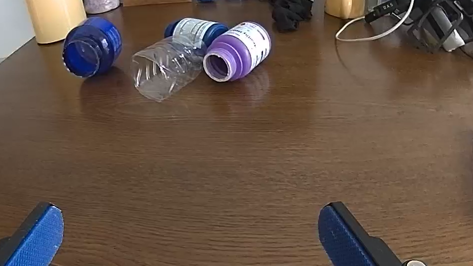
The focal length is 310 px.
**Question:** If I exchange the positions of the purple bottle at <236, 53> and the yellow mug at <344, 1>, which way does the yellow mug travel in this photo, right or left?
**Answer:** left

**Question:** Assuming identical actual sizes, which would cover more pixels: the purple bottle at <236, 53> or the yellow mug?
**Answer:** the purple bottle

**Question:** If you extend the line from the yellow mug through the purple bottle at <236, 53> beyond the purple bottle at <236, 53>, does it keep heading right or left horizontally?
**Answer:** left

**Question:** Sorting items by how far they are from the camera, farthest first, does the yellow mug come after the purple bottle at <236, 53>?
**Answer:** no

